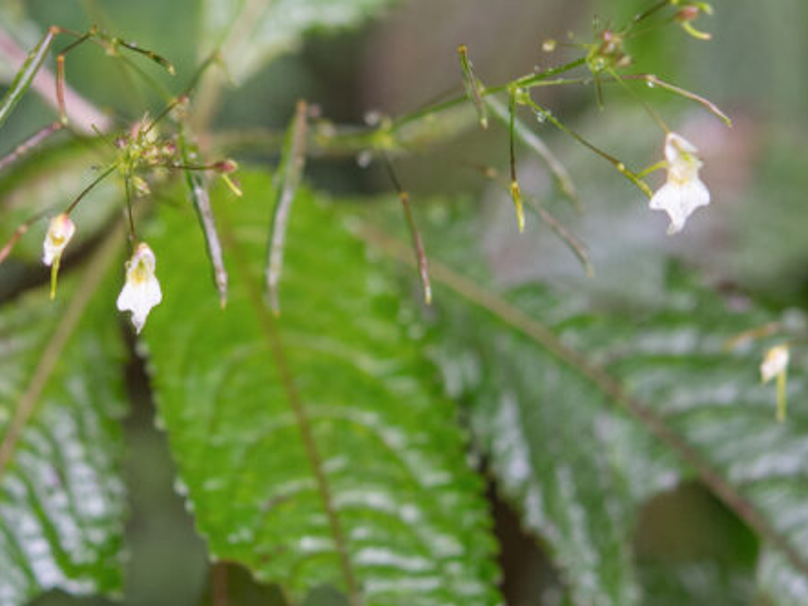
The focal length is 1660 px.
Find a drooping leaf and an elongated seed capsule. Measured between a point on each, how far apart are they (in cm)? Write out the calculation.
Drooping leaf: at (358, 526), depth: about 15.1 cm
Elongated seed capsule: at (285, 201), depth: about 14.8 cm
Gap across the image: about 3.0 cm
Depth gap = 15.1 - 14.8 = 0.3 cm
Distance = sqrt(gap across the image^2 + depth gap^2) = sqrt(3.0^2 + 0.3^2) = 3.0 cm
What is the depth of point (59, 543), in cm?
15.6
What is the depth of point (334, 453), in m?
0.155
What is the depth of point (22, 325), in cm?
16.6
